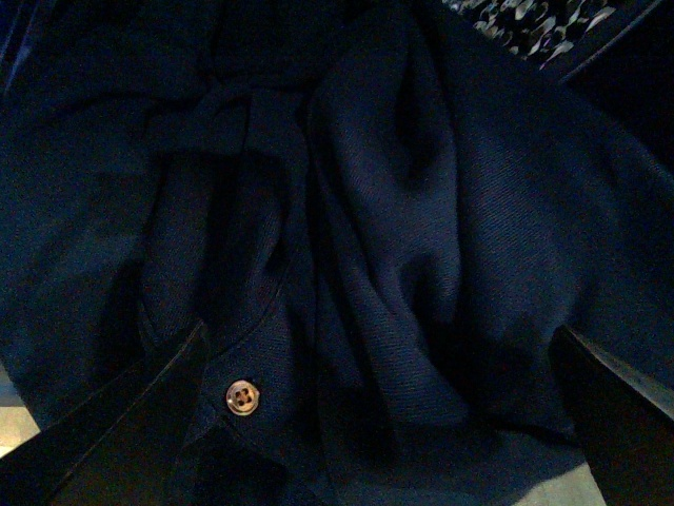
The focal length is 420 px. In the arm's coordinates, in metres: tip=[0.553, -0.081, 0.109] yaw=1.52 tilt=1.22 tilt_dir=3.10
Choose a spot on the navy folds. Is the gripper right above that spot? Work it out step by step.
Navy folds: at (421, 233)
Where the gripper would land: (377, 347)
Offset right in the picture: about 0.012 m
Offset up in the picture: about 0.026 m
Picture right, in the arm's axes = (cos(yaw), sin(yaw)) = (cos(1.52), sin(1.52)) = (0.051, 0.999)
Picture up, in the arm's axes = (-sin(yaw), cos(yaw)) = (-0.999, 0.051)
Move = offset right * picture right + offset up * picture up = 0.012 * (0.051, 0.999) + 0.026 * (-0.999, 0.051) = (-0.025, 0.013) m
Goal = tip + move = (0.553, -0.081) + (-0.025, 0.013) = (0.528, -0.068) m
Distance to move = sqrt((-0.025)^2 + 0.013^2) = 0.028 m
Lined up (within 0.02 m)? 0.028 >= 0.02, so no
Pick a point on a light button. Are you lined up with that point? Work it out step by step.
Light button: at (243, 396)
Where the gripper would land: (377, 347)
Offset right in the picture: about -0.035 m
Offset up in the picture: about -0.007 m
Picture right, in the arm's axes = (cos(yaw), sin(yaw)) = (cos(1.52), sin(1.52)) = (0.051, 0.999)
Picture up, in the arm's axes = (-sin(yaw), cos(yaw)) = (-0.999, 0.051)
Move = offset right * picture right + offset up * picture up = -0.035 * (0.051, 0.999) + (-0.007) * (-0.999, 0.051) = (0.005, -0.035) m
Goal = tip + move = (0.553, -0.081) + (0.005, -0.035) = (0.558, -0.116) m
Distance to move = sqrt(0.005^2 + (-0.035)^2) = 0.035 m
Lined up (within 0.02 m)? 0.035 >= 0.02, so no
